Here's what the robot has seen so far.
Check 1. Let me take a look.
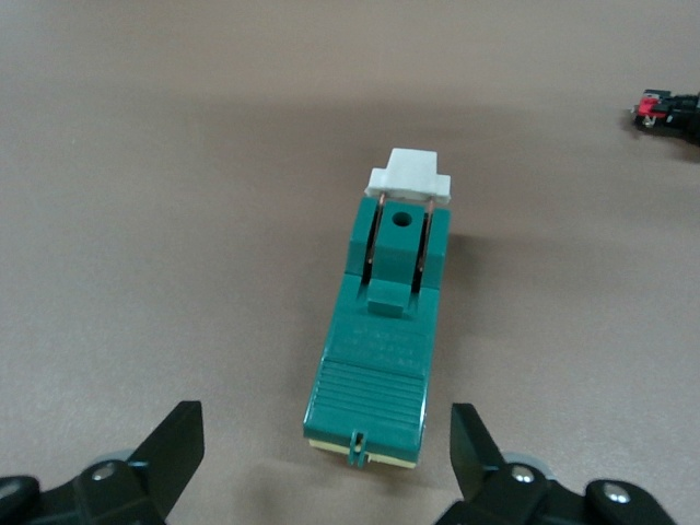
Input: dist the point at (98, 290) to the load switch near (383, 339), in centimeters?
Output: 15.5 cm
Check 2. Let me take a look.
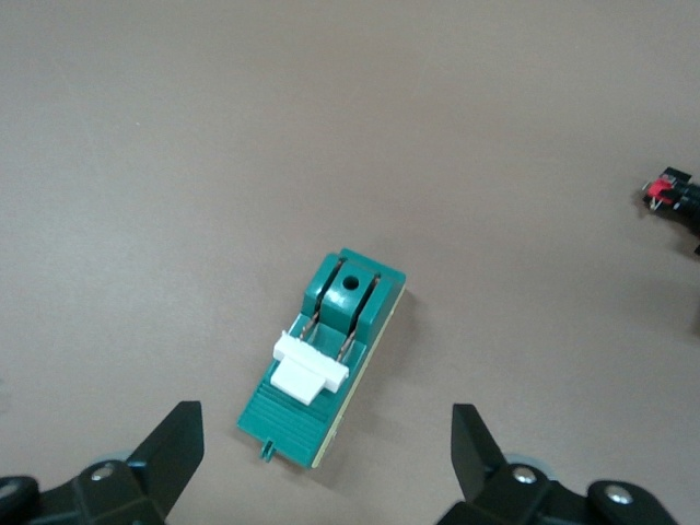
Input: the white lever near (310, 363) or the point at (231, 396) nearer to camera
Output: The white lever near (310, 363)
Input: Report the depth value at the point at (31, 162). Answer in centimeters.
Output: 33.5 cm
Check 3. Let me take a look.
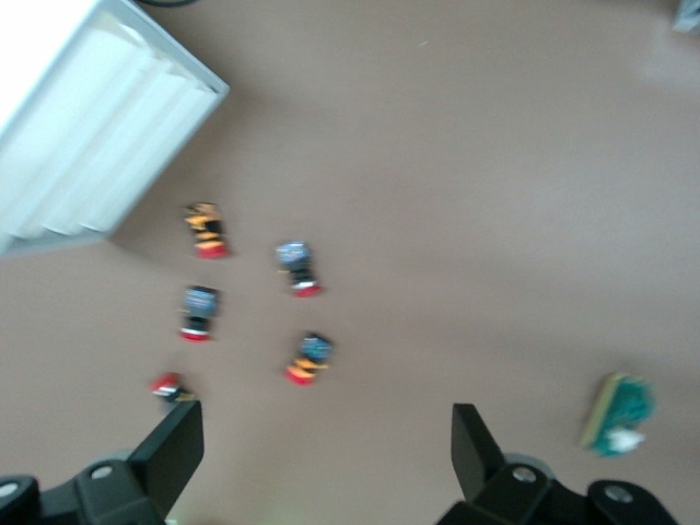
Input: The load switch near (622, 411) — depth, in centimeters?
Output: 61.4 cm
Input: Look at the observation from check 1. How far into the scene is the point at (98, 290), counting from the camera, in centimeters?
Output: 22.0 cm
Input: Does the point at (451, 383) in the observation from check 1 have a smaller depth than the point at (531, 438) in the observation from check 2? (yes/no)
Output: Yes
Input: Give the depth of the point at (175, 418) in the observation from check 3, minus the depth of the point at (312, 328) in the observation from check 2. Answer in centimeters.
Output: -9.9 cm
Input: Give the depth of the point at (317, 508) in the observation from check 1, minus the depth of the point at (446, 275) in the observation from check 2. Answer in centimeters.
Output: -11.9 cm
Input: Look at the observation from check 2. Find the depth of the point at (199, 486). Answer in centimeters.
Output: 22.8 cm
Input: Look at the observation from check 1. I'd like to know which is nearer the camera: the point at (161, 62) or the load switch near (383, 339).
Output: The load switch near (383, 339)
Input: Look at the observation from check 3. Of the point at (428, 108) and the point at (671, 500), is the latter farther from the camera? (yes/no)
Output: Yes
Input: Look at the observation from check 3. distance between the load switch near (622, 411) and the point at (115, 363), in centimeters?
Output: 76.4 cm
